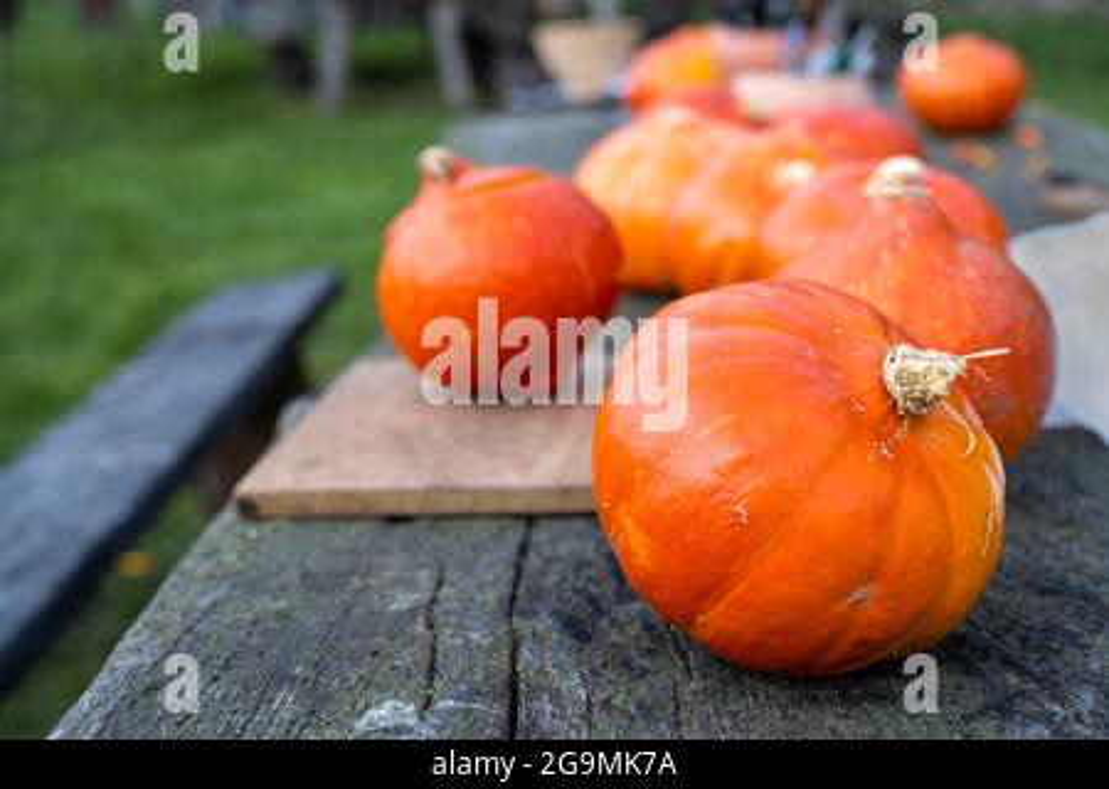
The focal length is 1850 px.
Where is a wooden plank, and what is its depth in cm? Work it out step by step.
Position in the image: (422, 454)
Opposite edges: (264, 457), (587, 452)
Size in pixels = √((587 - 264)² + (457 - 452)²) = 323 px
Physical size ≈ 16.1 cm
Distance from the camera = focal length · physical size / size in pixels = 1850 · 16.1 / 323 = 92.2 cm
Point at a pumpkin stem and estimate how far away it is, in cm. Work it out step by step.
Position in the image: (925, 376)
Opposite edges: (885, 388), (1006, 348)
Size in pixels = √((1006 - 885)² + (388 - 348)²) = 127 px
Physical size ≈ 4.6 cm
Distance from the camera = focal length · physical size / size in pixels = 1850 · 4.6 / 127 = 67.0 cm
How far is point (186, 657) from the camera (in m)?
0.746
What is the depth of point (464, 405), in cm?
101.3
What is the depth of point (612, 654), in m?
0.733
